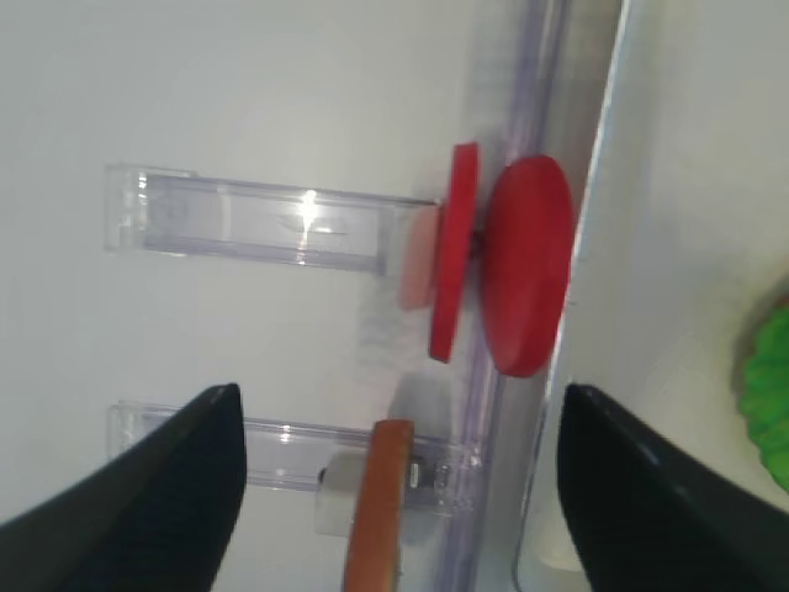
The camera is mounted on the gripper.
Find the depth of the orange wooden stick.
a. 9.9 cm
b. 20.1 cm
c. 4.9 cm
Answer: b
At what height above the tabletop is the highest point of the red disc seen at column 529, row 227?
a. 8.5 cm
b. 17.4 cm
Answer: a
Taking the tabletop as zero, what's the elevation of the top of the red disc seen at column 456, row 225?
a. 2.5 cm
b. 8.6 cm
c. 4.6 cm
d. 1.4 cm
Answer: b
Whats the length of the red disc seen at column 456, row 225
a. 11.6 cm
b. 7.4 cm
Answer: b
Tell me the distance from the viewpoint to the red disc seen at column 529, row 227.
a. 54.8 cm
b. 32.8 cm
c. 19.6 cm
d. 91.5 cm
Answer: c
